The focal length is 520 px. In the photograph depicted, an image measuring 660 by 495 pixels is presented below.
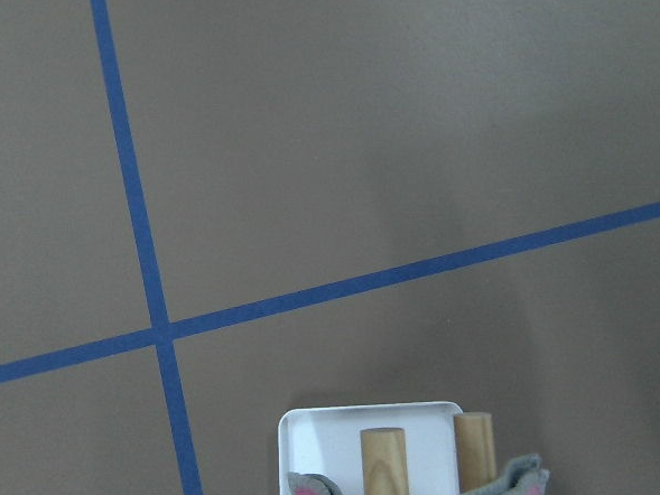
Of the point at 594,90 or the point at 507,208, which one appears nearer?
the point at 507,208

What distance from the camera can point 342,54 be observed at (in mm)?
355

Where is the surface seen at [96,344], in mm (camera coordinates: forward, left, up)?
(297, 135, -56)

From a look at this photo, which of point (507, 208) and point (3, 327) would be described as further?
point (507, 208)

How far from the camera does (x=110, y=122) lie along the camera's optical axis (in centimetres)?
33.0

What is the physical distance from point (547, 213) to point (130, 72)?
0.29 meters

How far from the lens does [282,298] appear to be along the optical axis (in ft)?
1.03

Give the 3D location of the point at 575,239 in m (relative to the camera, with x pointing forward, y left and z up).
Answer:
(0.337, -0.157, 0.005)

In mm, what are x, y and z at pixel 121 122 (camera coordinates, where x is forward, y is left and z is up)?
(331, 132, 79)

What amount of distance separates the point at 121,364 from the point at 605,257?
305 mm

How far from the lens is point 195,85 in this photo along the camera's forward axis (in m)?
0.34

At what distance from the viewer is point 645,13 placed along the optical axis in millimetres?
383

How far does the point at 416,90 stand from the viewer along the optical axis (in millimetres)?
353

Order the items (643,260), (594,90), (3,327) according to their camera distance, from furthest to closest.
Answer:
(594,90) → (643,260) → (3,327)

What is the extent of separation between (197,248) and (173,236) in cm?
1.7

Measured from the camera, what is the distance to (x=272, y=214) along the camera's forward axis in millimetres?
325

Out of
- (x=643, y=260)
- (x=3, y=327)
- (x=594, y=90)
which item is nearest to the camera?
(x=3, y=327)

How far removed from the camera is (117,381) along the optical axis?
0.29 m

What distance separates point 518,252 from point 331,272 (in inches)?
4.71

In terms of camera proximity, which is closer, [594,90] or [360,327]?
[360,327]

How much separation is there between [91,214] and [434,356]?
8.84 inches

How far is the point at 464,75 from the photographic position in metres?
0.36

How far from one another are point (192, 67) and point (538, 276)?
0.26 metres
